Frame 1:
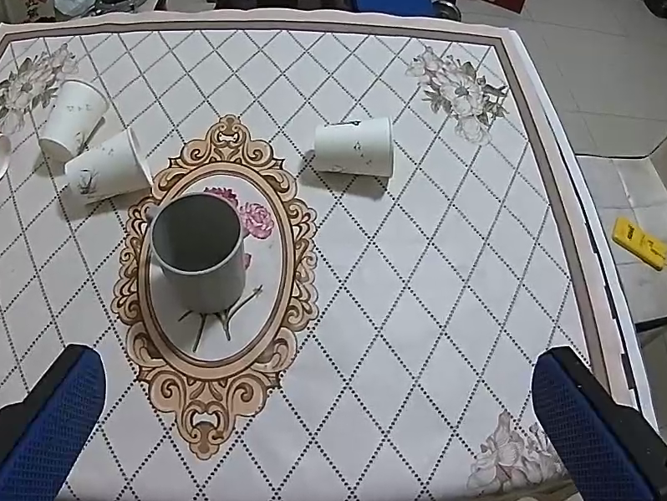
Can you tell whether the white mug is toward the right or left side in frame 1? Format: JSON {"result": "left"}
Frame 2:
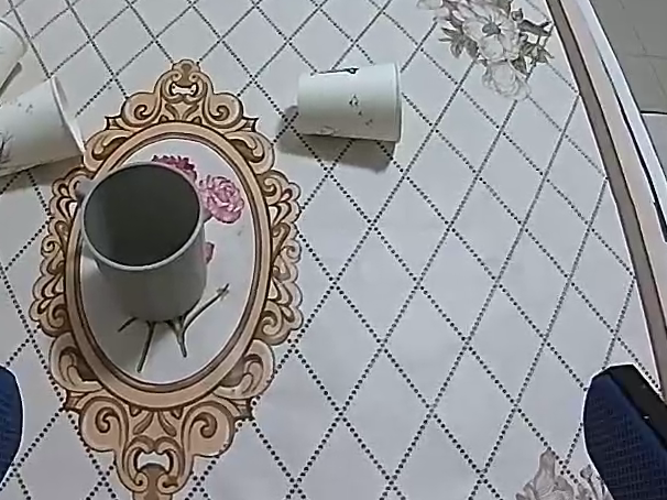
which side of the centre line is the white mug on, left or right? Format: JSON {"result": "left"}
